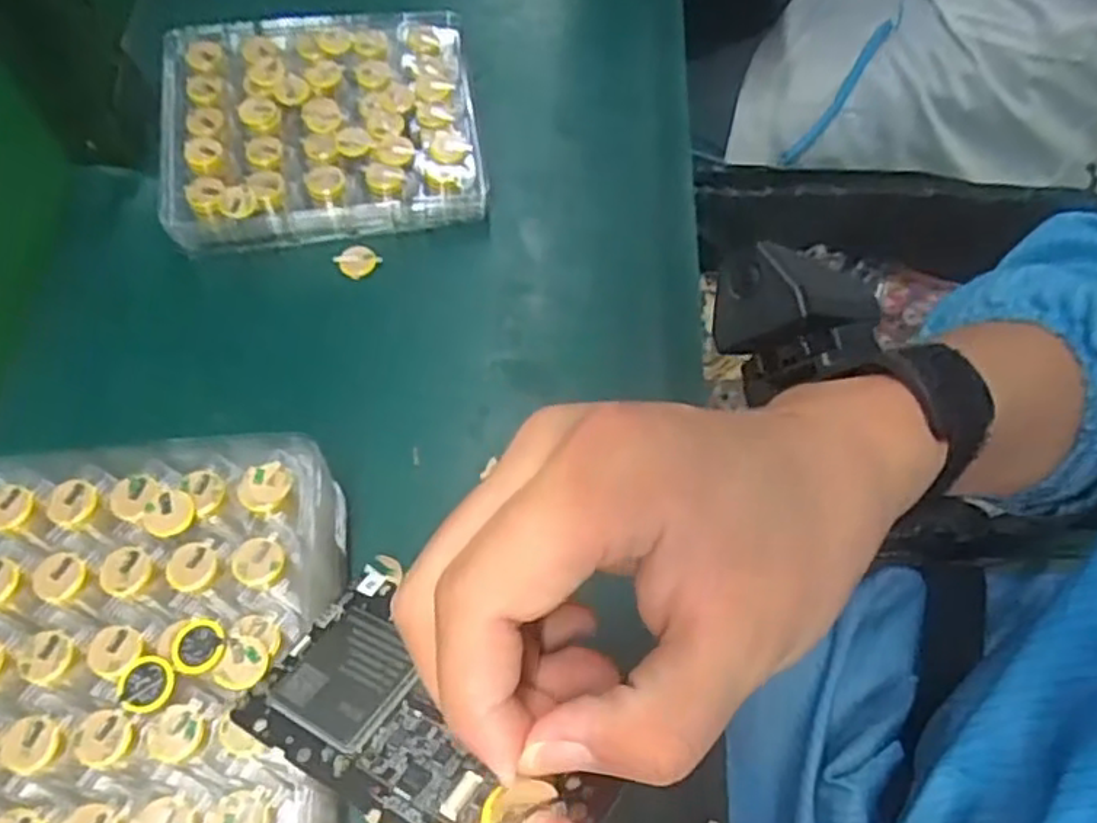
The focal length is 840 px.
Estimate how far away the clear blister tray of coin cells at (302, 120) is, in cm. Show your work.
Edges: (160, 133), (478, 133)
Physical size ≈ 18.1 cm
Apparent size = 478 - 160 = 318 px
Distance = focal length × physical size / apparent size = 840 × 18.1 / 318 = 47.8 cm
